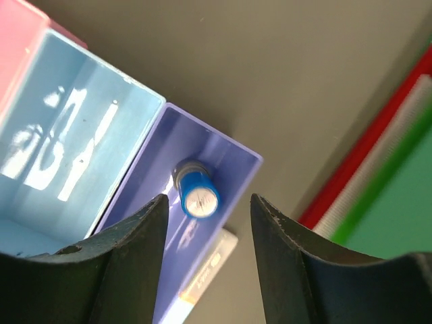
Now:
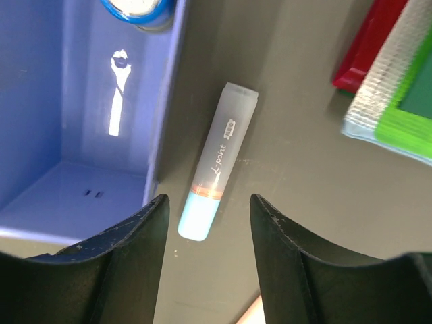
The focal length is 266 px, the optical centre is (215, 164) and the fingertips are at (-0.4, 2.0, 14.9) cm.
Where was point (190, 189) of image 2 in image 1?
[177, 294]
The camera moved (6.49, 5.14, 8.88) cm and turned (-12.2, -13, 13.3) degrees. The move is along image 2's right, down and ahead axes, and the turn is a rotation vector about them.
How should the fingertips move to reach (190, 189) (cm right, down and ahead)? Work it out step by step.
Match in image 1: (177, 294)
Lens distortion: small
With the camera's turn undone = (177, 294) rotated by (12.2, 13, -13.3) degrees = (260, 228)
Disparity in x = 260 - 190 = 70 px
Pixels from centre = 260 - 215 = 45 px
Depth = (focal length * move right - pixels from centre * move ahead) / disparity = (266 * 6.49 - 45 * 8.88) / 70 = (1726.34 - 399.6) / 70 = 1326.74 / 70 = 19.0 cm
Right of the camera = (x - centre x) * depth / focal length = (190 - 215) * 19.0 / 266 = -1.8 cm
Down from the camera = (y - centre y) * depth / focal length = (189 - 164) * 19.0 / 266 = 1.8 cm
From the fingertips = (right, down, depth) - fingertips = (-1.8, 1.8, 19.0) - (-0.4, 2.0, 14.9) = (-1.4, -0.2, 4.1) cm
Between the fingers? no
